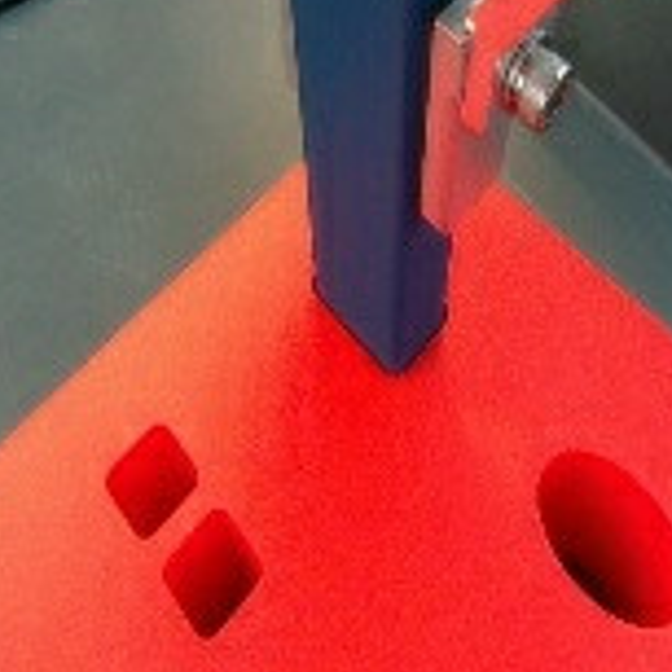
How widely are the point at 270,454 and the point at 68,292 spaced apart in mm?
123

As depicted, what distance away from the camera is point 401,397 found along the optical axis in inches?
7.43

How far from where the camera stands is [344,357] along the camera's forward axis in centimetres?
19.5

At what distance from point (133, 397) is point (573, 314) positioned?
0.414 feet

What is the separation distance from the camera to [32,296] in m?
0.27

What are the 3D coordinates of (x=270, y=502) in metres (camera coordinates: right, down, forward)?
(-0.017, 0.031, 0.178)

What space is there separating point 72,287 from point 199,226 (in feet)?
0.17

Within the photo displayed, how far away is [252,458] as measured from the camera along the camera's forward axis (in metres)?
0.18

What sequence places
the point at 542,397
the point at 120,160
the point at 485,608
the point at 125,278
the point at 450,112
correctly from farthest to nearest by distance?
the point at 120,160, the point at 125,278, the point at 542,397, the point at 485,608, the point at 450,112

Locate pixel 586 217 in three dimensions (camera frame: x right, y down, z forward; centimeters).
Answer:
(9.9, -3.5, 26.5)

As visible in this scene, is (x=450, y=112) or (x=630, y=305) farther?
(x=630, y=305)

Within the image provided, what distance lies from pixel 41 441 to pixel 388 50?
0.13 meters

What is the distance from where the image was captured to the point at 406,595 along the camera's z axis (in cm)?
16.6

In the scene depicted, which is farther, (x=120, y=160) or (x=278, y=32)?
(x=278, y=32)

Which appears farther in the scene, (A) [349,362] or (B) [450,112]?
(A) [349,362]

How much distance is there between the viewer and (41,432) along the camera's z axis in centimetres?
19.1

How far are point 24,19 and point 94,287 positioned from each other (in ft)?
0.47

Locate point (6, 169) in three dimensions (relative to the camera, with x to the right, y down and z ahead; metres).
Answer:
(-0.142, -0.054, 0.294)

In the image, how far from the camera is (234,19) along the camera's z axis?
0.33 metres

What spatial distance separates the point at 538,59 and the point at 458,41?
0.01m

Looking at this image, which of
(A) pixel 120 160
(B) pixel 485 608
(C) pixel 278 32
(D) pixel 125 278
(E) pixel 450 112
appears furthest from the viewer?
(C) pixel 278 32

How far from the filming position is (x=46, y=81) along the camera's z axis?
316 mm

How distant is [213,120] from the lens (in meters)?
0.30
